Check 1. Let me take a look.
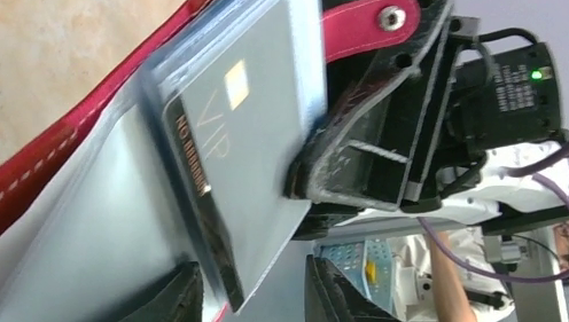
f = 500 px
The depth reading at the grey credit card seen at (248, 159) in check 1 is 0.142 metres.
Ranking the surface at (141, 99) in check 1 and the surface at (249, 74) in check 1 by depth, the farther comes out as the surface at (249, 74) in check 1.
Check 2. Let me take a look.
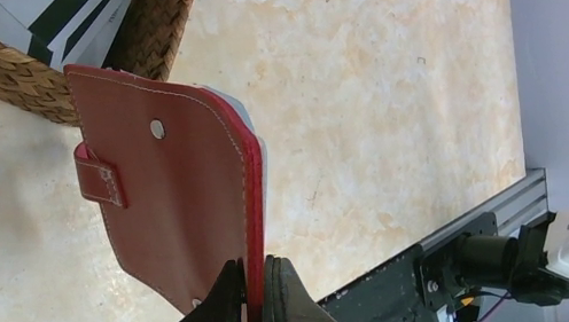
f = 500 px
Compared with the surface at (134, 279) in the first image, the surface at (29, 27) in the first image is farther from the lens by 0.223 metres.
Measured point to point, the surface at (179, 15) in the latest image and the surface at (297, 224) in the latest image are 0.219 metres apart.
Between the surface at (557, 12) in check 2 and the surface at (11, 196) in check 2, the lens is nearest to the surface at (11, 196) in check 2.
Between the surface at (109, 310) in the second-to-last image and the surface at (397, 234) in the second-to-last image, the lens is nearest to the surface at (109, 310) in the second-to-last image.
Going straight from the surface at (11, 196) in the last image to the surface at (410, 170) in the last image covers 0.409 metres.
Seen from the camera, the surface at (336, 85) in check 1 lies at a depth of 0.210 metres.
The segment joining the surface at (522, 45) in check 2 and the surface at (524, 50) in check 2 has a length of 0.008 metres.
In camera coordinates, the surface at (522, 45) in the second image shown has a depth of 0.796 metres.
